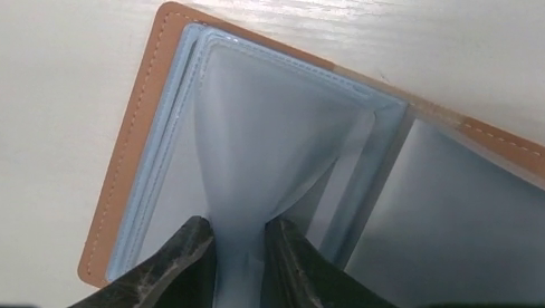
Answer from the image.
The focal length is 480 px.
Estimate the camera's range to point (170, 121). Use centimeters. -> around 16.4cm
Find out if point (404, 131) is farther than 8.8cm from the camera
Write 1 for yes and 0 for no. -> 1
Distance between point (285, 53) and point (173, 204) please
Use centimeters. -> around 6.4cm
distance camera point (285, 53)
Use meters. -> around 0.156m
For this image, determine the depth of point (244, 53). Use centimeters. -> around 15.4cm
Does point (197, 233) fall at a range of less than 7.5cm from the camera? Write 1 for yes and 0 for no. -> 0
